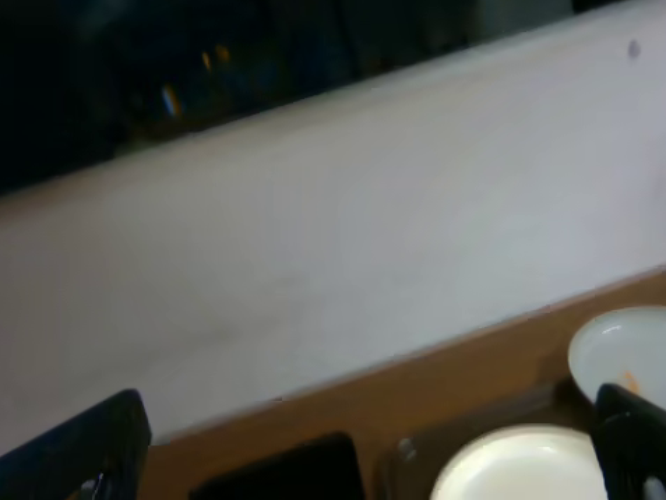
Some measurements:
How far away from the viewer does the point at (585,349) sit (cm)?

49.7 cm

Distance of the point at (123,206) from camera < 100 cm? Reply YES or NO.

YES

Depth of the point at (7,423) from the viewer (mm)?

670 mm

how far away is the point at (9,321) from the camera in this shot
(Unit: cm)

62.7 cm

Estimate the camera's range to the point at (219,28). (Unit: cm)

53.7 cm

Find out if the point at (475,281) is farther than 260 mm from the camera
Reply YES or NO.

YES

